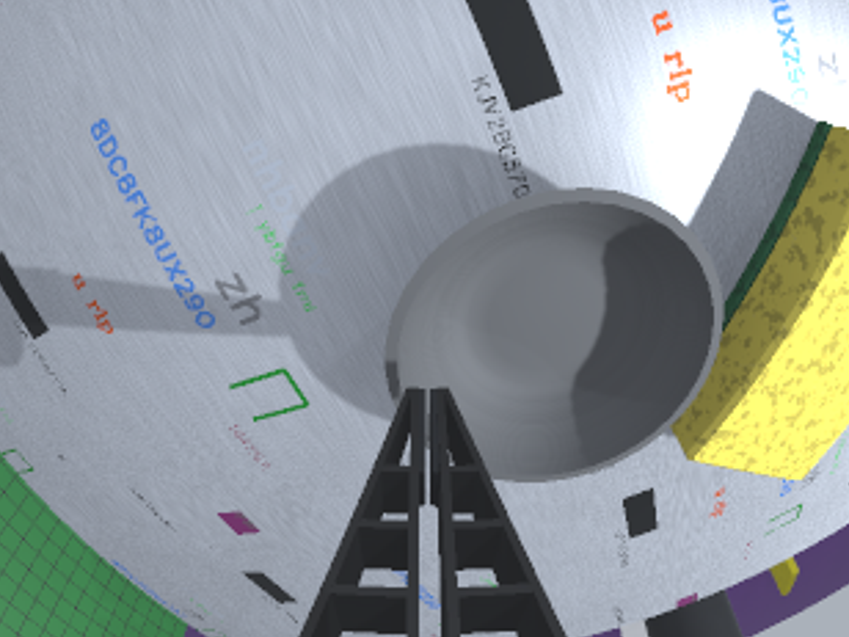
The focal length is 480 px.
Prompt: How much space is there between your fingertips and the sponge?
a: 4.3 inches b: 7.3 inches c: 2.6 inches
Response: a

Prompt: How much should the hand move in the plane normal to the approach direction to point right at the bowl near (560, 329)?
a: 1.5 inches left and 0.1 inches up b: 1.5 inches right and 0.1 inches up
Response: b

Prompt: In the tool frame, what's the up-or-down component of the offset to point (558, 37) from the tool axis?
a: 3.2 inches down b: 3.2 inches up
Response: b

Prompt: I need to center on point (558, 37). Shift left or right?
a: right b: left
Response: a

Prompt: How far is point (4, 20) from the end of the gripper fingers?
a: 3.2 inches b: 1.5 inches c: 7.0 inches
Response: c

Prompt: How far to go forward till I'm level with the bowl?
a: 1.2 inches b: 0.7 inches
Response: a

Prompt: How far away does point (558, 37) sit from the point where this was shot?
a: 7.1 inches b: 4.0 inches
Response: b

